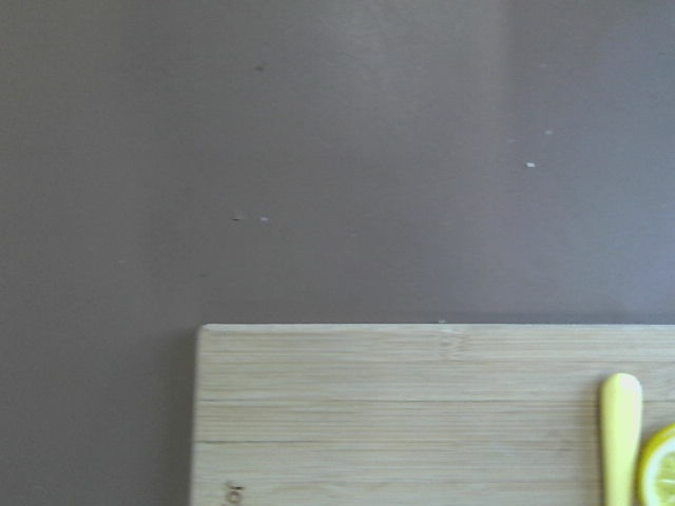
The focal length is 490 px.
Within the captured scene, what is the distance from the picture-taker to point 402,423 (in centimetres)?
27.3

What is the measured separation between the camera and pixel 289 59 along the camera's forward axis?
0.30 meters

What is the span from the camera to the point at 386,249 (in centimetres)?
29.7

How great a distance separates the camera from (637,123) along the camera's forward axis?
306 millimetres

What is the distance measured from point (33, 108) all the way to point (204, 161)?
0.359 feet

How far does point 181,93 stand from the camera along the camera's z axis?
299mm

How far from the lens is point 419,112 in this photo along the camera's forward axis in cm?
30.3

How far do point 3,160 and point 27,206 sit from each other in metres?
0.03

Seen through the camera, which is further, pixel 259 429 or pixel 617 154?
pixel 617 154

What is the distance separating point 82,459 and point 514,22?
37.4cm

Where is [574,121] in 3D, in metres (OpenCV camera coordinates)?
(0.147, -0.081, 0.305)

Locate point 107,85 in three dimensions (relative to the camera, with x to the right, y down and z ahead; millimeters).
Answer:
(-142, -102, 298)

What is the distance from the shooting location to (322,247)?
29.6 centimetres

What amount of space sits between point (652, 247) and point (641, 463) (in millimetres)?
127

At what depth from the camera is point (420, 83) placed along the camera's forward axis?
0.996 feet

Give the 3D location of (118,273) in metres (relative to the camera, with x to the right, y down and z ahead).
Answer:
(-0.132, 0.013, 0.292)

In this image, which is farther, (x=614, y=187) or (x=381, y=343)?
(x=614, y=187)

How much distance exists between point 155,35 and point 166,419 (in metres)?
0.23

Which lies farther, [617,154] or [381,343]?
[617,154]

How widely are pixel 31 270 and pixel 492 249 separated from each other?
0.28 m

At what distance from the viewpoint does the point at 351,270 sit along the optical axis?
295 mm
